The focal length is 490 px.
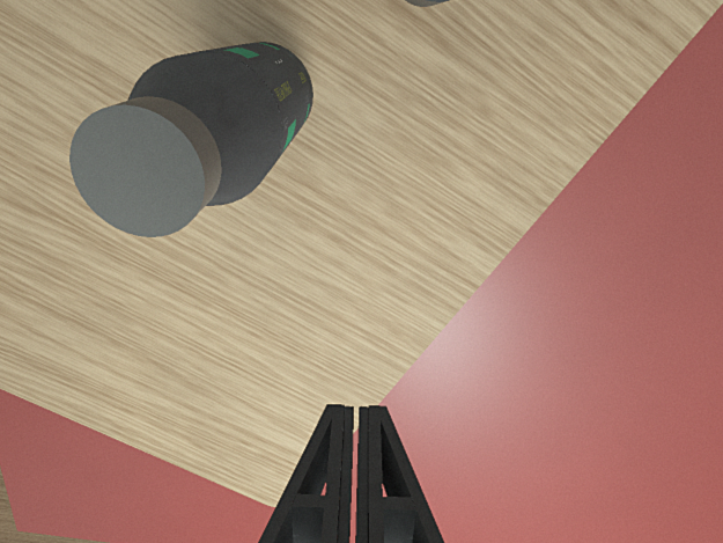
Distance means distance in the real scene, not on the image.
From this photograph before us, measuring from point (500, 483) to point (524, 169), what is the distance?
228 mm

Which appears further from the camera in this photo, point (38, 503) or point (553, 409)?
point (38, 503)

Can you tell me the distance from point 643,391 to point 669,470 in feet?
0.25

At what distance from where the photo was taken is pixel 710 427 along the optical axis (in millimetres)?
322

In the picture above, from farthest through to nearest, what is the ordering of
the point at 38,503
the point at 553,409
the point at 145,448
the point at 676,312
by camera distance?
the point at 38,503 > the point at 145,448 > the point at 553,409 > the point at 676,312

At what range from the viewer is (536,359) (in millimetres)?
302

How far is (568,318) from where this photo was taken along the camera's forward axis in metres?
0.29

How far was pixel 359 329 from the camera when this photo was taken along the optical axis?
0.971ft

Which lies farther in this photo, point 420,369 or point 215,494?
point 215,494

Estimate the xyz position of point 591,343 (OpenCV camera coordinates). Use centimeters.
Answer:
(13.8, 4.3, 29.5)

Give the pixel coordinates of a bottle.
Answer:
[182, 151]

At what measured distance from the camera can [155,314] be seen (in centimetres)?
29.6

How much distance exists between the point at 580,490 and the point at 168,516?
1.014ft

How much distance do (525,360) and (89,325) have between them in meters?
0.27

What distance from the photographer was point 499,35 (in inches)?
8.75

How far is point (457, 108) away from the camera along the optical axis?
0.778ft

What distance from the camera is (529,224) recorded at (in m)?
0.26

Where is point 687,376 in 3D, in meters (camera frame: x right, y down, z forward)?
(0.201, 0.065, 0.304)
